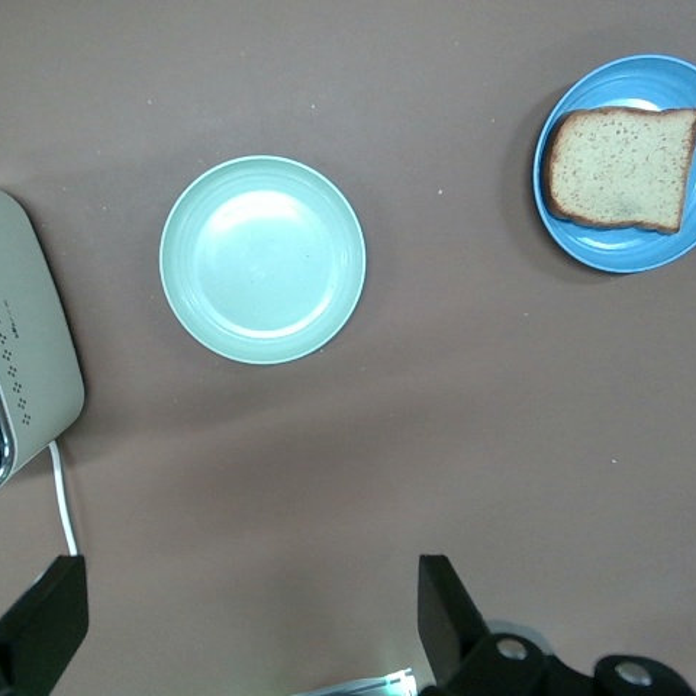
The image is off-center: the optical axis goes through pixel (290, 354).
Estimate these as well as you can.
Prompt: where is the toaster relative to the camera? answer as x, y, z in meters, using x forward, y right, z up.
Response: (0.441, -0.220, 0.016)

